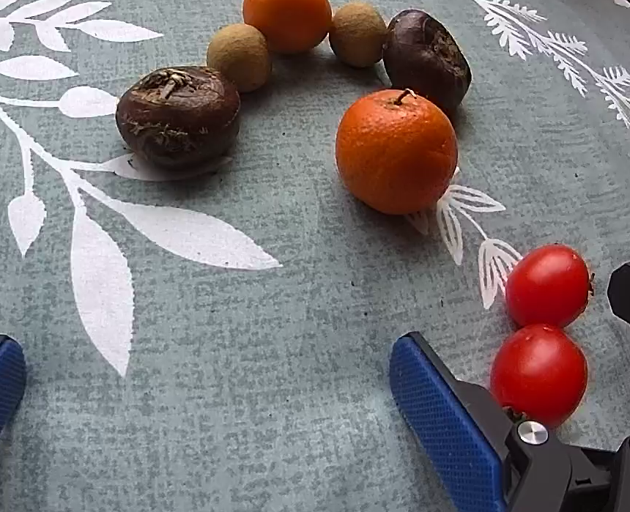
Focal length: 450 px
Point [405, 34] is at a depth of 0.156 m.
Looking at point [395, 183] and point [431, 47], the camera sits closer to point [395, 183].
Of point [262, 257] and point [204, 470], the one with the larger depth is point [262, 257].
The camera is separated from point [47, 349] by 0.103 m.
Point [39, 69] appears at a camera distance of 0.154 m.
